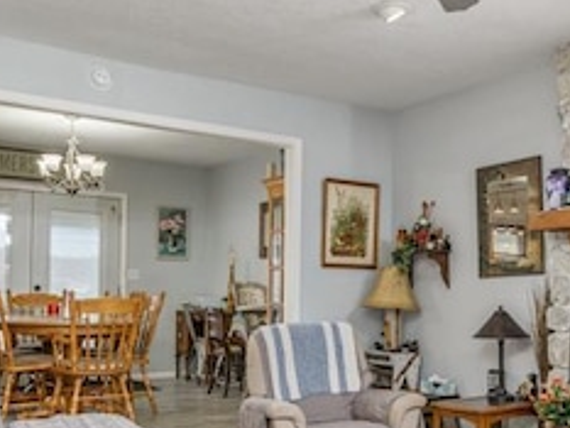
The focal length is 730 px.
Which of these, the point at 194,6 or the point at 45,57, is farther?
the point at 45,57

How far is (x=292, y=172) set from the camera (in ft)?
16.7

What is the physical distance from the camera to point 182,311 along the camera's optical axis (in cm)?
797

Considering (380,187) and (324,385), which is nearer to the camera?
(324,385)

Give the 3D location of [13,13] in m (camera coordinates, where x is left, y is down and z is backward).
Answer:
(1.29, -0.96, -3.90)

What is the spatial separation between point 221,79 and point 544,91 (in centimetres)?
203

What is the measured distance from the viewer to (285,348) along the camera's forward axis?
4334 millimetres

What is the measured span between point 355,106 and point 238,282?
3132 millimetres

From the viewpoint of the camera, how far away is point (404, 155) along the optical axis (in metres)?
5.40

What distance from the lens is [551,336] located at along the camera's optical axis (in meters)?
3.90

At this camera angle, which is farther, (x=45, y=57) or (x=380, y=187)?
(x=380, y=187)

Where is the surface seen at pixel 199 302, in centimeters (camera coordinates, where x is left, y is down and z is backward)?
(93, 104, -854)

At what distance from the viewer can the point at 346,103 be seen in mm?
5347

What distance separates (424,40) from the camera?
3975mm

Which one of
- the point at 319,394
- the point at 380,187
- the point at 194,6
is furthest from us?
the point at 380,187

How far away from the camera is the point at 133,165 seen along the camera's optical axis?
8.24m

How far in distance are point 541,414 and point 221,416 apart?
2757mm

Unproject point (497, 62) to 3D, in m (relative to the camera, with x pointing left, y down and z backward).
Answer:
(-1.29, -0.90, -4.33)

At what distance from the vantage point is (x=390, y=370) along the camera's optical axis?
4868mm

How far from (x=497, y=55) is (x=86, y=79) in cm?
237

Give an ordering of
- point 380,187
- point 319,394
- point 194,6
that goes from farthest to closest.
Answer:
1. point 380,187
2. point 319,394
3. point 194,6

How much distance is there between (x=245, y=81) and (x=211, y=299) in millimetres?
4143

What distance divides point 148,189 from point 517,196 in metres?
4.88
